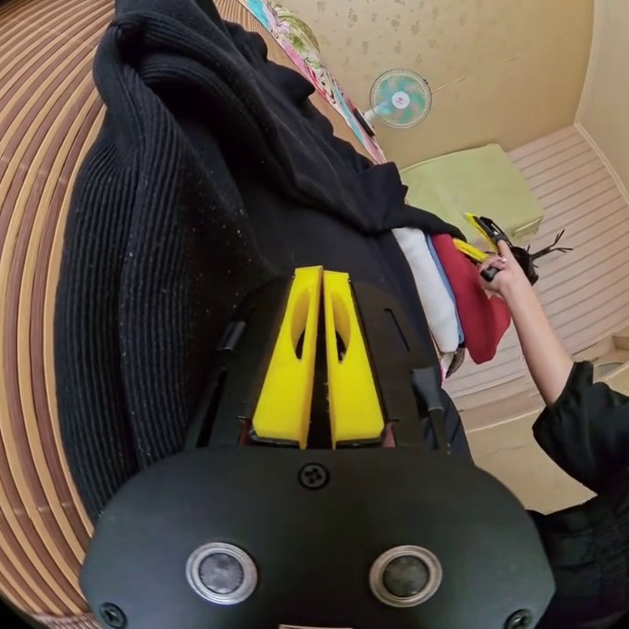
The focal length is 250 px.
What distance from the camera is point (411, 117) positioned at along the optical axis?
4.685 ft

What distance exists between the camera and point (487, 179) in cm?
220.3

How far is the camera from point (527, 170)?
2316 millimetres

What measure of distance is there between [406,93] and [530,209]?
1975mm

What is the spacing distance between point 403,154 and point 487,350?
2.534 metres

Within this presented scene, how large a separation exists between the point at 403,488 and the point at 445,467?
0.011m

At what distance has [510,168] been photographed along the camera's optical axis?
206.3cm

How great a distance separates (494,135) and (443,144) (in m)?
0.729

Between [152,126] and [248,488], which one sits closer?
[248,488]

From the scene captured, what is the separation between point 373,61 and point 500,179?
1.949m

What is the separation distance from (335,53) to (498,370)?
12.477 ft

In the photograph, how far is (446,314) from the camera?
668 mm

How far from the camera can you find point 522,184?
2038 millimetres

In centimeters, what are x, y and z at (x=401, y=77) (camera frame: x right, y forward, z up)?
(59.7, 119.5, 160.7)

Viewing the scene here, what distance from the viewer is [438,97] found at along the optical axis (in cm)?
158.3

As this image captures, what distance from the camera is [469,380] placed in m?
3.043

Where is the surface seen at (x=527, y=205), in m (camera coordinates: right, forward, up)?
(2.385, 2.046, 1.131)

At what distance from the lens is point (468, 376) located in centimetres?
304.9

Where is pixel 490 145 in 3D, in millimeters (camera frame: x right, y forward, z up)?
(2095, 2123, 1927)

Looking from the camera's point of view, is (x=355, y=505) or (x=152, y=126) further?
(x=152, y=126)
